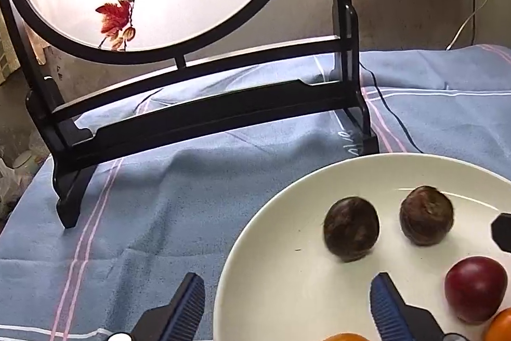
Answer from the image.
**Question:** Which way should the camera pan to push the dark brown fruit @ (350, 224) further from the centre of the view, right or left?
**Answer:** left

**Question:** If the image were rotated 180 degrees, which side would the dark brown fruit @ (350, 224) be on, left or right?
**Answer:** left

